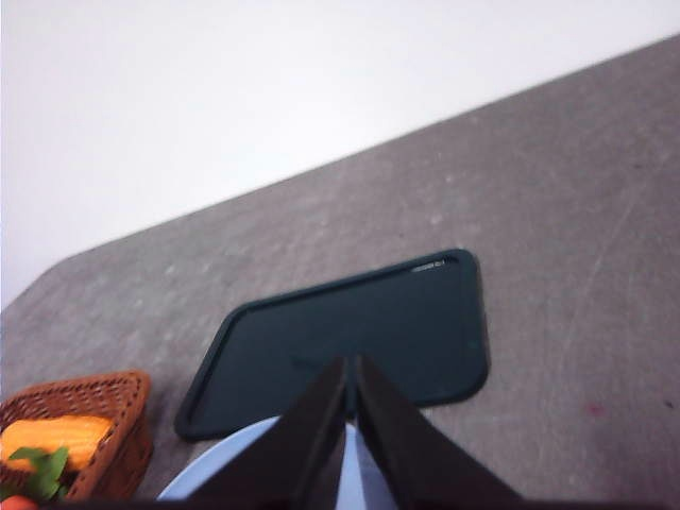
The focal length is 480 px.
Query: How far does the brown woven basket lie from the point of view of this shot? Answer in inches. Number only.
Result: 14.0
